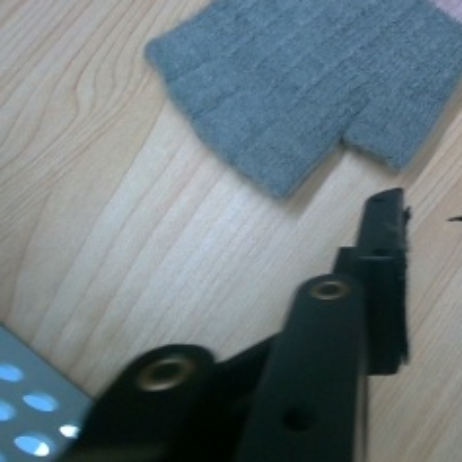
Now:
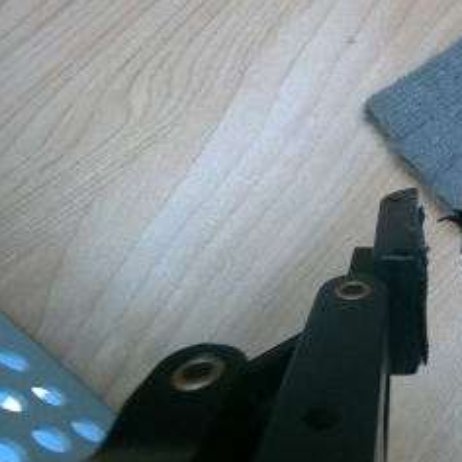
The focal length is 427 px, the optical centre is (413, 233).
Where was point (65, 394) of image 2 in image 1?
[24, 370]
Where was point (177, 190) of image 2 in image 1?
[126, 177]
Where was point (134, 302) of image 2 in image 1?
[92, 284]
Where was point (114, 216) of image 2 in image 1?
[70, 206]
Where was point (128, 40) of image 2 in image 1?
[72, 37]
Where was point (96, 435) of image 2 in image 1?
[49, 405]
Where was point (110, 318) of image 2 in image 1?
[72, 300]
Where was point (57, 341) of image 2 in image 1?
[26, 325]
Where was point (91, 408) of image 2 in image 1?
[51, 382]
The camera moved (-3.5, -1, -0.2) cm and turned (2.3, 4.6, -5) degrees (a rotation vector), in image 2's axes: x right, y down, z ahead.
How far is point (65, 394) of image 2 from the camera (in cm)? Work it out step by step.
Match in image 1: (24, 370)
Lens distortion: small
With the camera's turn undone = (24, 370) rotated by (-2.3, -4.6, 5) degrees = (-62, 362)
Parallax in x = -62 - 65 = -127 px
Pixels from centre = -62 - 413 = -475 px
Depth = (focal length * move right - pixels from centre * move ahead) / parallax = (427 * (-3.5) - (-475) * (-0.2)) / (-127) = (-1494.5 - 95) / (-127) = -1589.5 / (-127) = 12.5 cm
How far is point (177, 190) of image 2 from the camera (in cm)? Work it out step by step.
Match in image 1: (126, 177)
Lens distortion: small
With the camera's turn undone = (126, 177) rotated by (-2.3, -4.6, 5) degrees = (81, 164)
Parallax in x = 81 - 177 = -96 px
Pixels from centre = 81 - 413 = -332 px
Depth = (focal length * move right - pixels from centre * move ahead) / parallax = (427 * (-3.5) - (-332) * (-0.2)) / (-96) = (-1494.5 - 66.4) / (-96) = -1560.9 / (-96) = 16.3 cm
